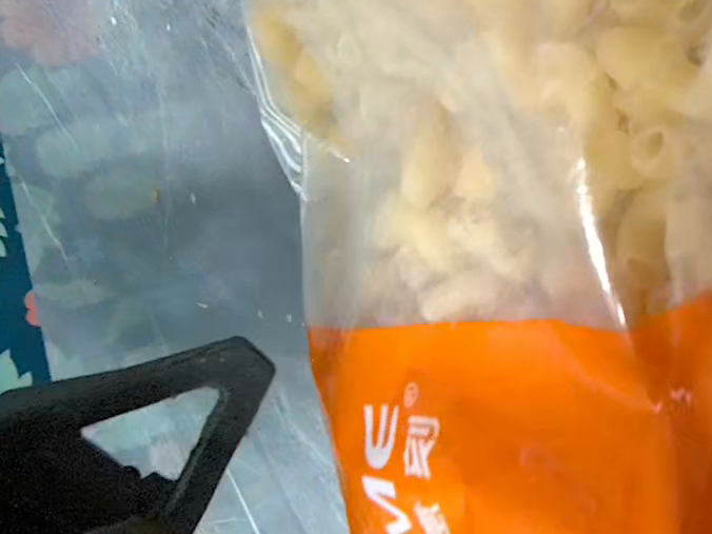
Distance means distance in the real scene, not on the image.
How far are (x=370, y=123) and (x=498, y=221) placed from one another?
0.04 meters

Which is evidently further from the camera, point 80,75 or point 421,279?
point 80,75

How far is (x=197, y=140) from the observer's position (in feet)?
1.21

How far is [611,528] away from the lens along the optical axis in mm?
114

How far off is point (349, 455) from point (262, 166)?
164 mm

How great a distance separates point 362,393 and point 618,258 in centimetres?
7.6

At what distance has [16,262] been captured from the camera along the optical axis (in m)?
0.79

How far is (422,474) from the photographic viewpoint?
15.0cm

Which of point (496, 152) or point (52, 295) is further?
point (52, 295)

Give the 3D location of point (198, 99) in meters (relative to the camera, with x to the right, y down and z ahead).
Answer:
(-0.063, -0.071, 0.356)

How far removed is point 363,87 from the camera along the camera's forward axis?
0.16m

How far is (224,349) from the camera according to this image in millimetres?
222

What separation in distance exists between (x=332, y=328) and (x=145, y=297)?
31.3 centimetres

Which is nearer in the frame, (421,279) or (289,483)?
(421,279)

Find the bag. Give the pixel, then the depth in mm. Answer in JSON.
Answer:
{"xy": [573, 502], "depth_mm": 120}

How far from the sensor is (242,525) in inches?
16.95

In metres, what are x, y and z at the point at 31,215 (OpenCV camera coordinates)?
(-0.225, -0.042, 0.671)

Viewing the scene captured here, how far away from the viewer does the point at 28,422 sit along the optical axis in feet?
0.77
